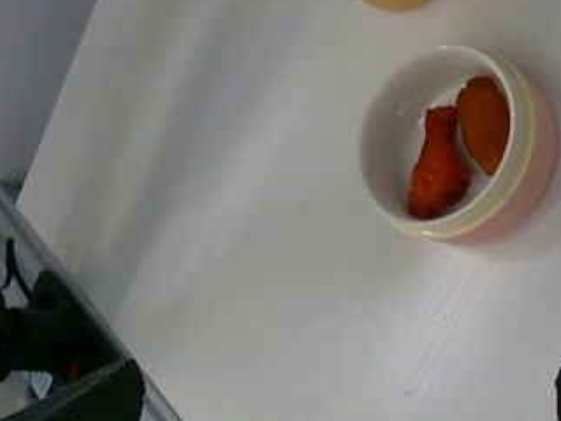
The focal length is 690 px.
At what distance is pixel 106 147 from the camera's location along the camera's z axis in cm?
76.0

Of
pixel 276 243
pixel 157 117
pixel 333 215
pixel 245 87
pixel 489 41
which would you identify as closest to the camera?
pixel 489 41

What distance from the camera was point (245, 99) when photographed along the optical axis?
2.005 feet

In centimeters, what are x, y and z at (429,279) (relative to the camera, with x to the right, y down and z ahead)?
(9.8, 4.5, 44.1)

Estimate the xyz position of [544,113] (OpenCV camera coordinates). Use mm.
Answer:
(150, -55, 383)

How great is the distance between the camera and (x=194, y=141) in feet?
2.135

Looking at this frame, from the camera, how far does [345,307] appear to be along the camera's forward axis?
48.7cm

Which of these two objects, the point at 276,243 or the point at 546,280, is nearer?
the point at 546,280

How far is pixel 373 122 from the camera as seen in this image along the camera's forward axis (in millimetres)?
438

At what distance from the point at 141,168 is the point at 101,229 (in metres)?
0.084

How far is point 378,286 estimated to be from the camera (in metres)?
0.469

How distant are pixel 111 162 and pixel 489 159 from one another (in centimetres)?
45.8

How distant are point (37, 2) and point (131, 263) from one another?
37.3 centimetres

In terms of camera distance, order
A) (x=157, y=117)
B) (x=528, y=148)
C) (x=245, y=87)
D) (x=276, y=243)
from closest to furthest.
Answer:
1. (x=528, y=148)
2. (x=276, y=243)
3. (x=245, y=87)
4. (x=157, y=117)

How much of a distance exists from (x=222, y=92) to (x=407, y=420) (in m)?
0.340

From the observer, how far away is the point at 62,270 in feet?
2.545

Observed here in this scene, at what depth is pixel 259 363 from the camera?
0.537 metres

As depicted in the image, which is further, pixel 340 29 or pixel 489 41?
pixel 340 29

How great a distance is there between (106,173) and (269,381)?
1.080ft

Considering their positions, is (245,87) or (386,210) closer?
(386,210)

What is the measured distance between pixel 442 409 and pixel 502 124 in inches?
7.01

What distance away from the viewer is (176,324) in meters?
0.620

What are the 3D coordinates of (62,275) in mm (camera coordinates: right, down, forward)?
(-233, 72, 768)
